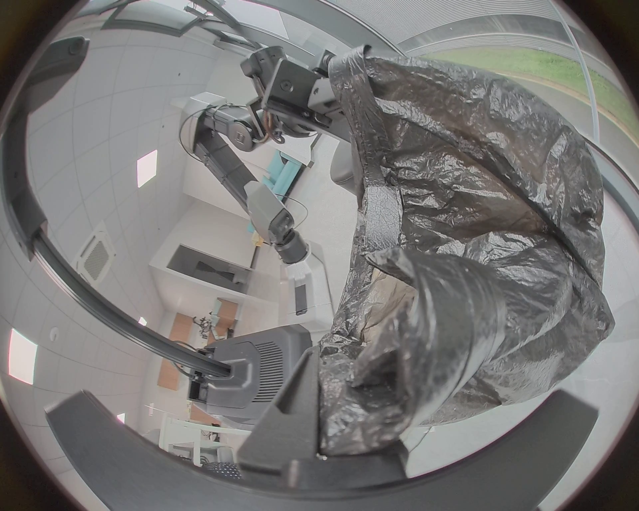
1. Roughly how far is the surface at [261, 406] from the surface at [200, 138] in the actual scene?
around 20.3 inches
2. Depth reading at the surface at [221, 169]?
around 12.7 inches
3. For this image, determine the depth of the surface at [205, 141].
around 11.3 inches
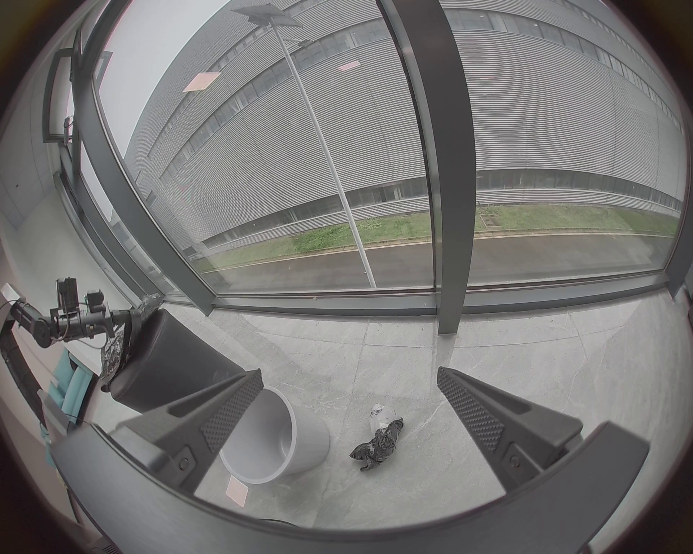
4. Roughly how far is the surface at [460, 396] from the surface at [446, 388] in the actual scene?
around 0.6 inches
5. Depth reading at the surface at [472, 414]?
around 2.2 inches
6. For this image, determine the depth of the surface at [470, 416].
around 2.3 inches
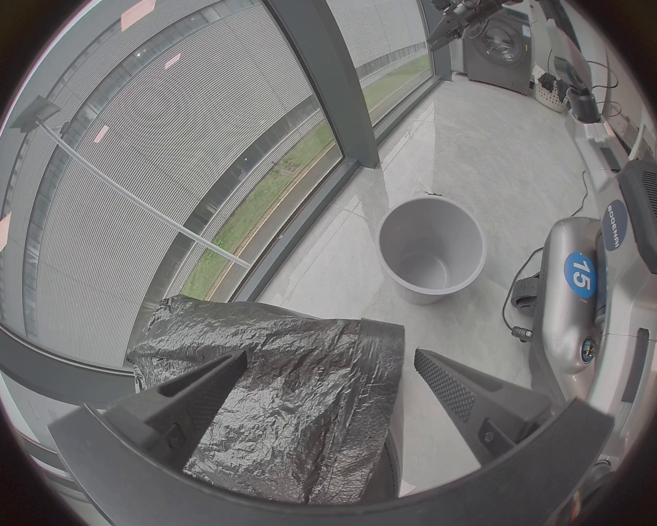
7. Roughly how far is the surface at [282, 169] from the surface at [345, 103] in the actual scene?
around 13.3 inches
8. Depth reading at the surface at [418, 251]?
around 19.3 inches
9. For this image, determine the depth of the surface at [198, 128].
around 13.7 inches
